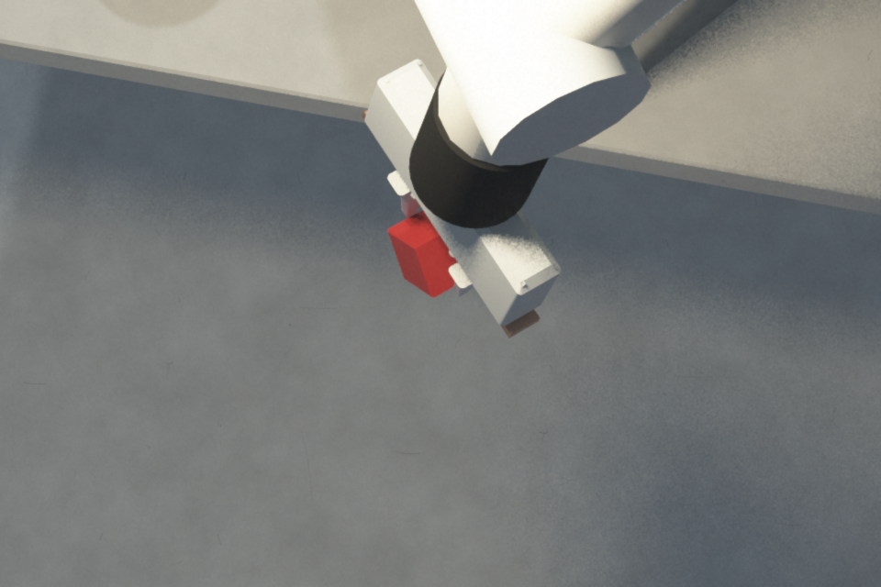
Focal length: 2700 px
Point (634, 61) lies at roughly 109 cm from the camera.
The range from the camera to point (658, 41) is 151 cm.
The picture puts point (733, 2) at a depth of 156 cm.
